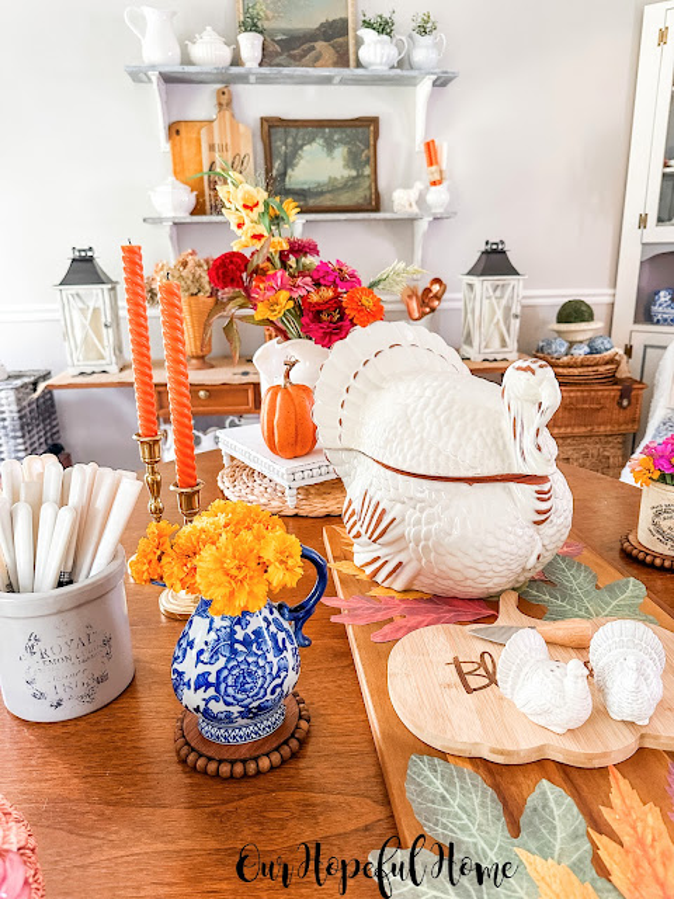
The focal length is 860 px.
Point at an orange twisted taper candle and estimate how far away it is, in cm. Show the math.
Position in the image: (177, 382)
Edges: (169, 281), (187, 486)
Span in pixels = sqrt((187 - 169)^2 + (486 - 281)^2) = 206 px
Actual span: about 22.0 cm
Depth = focal length * actual span / span in pixels = 860 * 22.0 / 206 = 91.8 cm
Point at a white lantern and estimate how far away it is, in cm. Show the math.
Position in the image: (90, 316)
Edges: (82, 250), (96, 371)
Span in pixels = sqrt((96 - 82)^2 + (371 - 250)^2) = 122 px
Actual span: about 35.0 cm
Depth = focal length * actual span / span in pixels = 860 * 35.0 / 122 = 246.7 cm
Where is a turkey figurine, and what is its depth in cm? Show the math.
Position in the image: (443, 462)
Edges: (350, 336), (524, 580)
Span in pixels = sqrt((524 - 350)^2 + (580 - 336)^2) = 300 px
Actual span: about 31.5 cm
Depth = focal length * actual span / span in pixels = 860 * 31.5 / 300 = 90.3 cm
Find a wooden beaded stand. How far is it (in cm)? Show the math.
Position in the image: (243, 752)
Edges: (177, 756), (308, 732)
Span in pixels = sqrt((308 - 177)^2 + (756 - 732)^2) = 133 px
Actual span: about 11.7 cm
Depth = focal length * actual span / span in pixels = 860 * 11.7 / 133 = 75.7 cm
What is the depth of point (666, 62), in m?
2.628
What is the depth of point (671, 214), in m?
2.779
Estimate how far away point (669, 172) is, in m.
2.726
